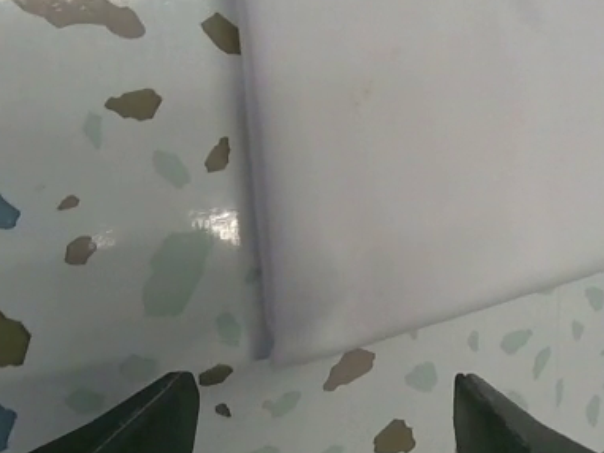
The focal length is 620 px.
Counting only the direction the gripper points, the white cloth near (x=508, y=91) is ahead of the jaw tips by eleven centimetres.
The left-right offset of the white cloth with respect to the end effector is six centimetres right.
